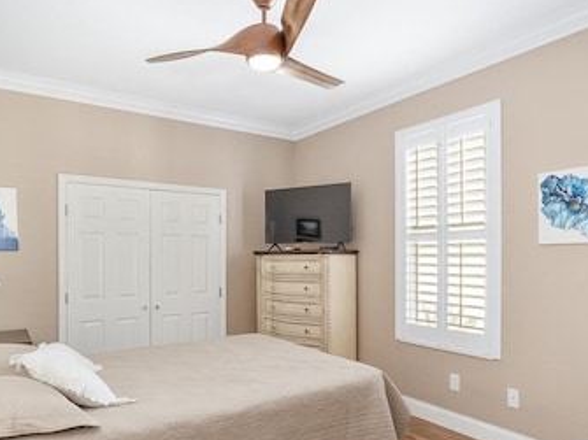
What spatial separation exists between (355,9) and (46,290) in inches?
127

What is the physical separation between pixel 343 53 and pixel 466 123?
1034mm

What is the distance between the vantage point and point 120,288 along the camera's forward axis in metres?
4.28

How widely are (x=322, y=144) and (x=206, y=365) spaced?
114 inches

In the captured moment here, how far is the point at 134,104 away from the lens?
447cm

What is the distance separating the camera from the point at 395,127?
4.11 meters

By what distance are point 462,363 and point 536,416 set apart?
63 centimetres

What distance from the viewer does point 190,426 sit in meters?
1.94

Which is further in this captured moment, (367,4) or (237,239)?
(237,239)

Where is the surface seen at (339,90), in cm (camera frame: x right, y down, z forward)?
(41, -111, 416)

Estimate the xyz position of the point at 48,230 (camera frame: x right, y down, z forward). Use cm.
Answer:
(-202, 10, 403)

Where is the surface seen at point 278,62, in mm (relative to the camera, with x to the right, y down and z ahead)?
(-73, -823, 2560)

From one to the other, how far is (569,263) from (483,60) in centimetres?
154

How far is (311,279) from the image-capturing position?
169 inches

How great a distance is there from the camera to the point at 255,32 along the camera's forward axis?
2472 millimetres

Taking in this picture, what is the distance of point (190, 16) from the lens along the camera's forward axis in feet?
9.57

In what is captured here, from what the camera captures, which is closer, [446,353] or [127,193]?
[446,353]

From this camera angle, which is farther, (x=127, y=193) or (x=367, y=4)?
(x=127, y=193)

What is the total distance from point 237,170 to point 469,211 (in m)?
2.52

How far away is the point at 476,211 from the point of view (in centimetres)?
337

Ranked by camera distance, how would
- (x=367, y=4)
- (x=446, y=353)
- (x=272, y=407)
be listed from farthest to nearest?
(x=446, y=353)
(x=367, y=4)
(x=272, y=407)

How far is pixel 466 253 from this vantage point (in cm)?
342

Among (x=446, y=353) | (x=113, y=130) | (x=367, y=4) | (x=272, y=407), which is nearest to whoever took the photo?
(x=272, y=407)
